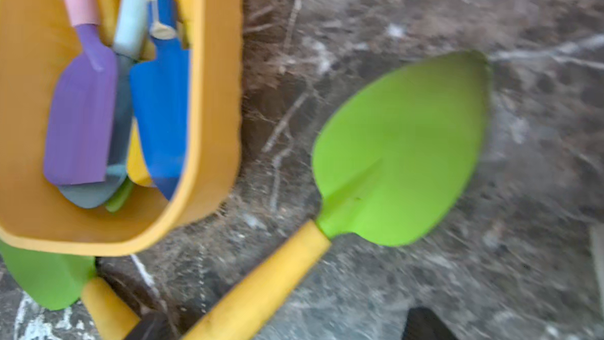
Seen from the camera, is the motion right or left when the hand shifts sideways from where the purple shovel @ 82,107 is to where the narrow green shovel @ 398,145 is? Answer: right
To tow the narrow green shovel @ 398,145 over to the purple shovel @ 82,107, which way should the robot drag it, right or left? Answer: left
